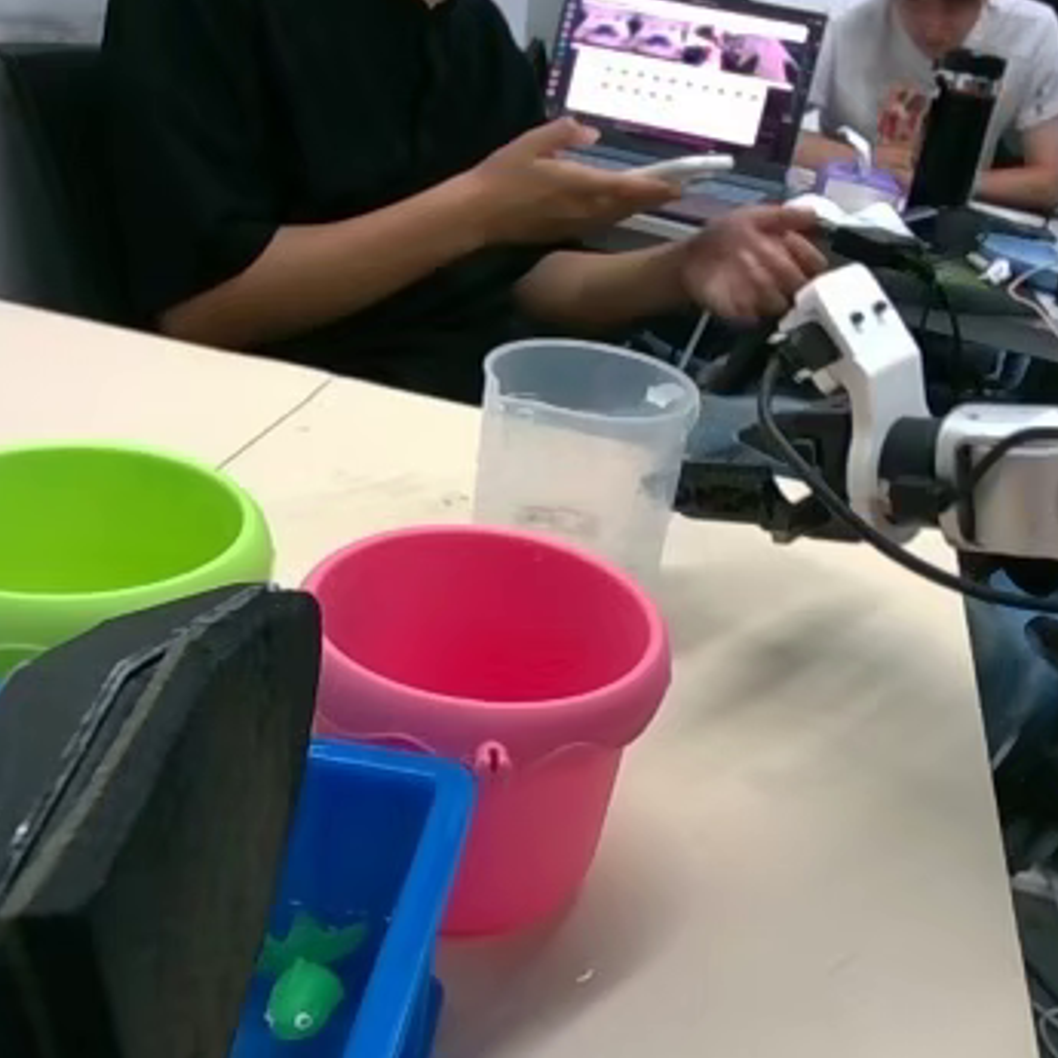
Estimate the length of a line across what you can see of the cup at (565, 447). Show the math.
Physical span ≈ 8.5 cm
Endpoints: (482, 426), (675, 476)
Apparent span = sqrt((675 - 482)^2 + (476 - 426)^2) = 199 px
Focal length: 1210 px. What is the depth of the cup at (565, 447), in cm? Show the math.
Depth = focal length * physical span / apparent span = 1210 * 8.5 / 199 = 51.7 cm
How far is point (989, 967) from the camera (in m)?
0.406
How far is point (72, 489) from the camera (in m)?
0.419
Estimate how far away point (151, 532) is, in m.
0.430
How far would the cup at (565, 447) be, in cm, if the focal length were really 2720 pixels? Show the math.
Depth = focal length * physical span / apparent span = 2720 * 8.5 / 199 = 116.2 cm
